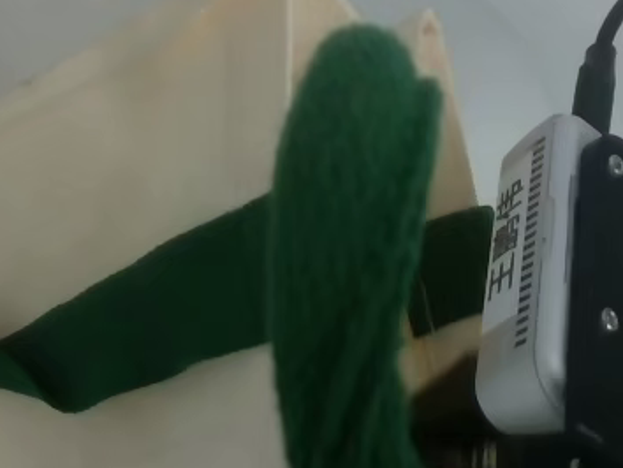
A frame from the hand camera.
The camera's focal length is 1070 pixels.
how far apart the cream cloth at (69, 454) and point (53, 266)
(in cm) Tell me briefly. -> Looks like 7.1 cm.
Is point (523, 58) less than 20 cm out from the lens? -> no
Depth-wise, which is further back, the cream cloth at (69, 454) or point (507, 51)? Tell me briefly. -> Point (507, 51) is more distant.
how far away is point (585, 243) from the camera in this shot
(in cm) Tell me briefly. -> Estimated at 23.2 cm.
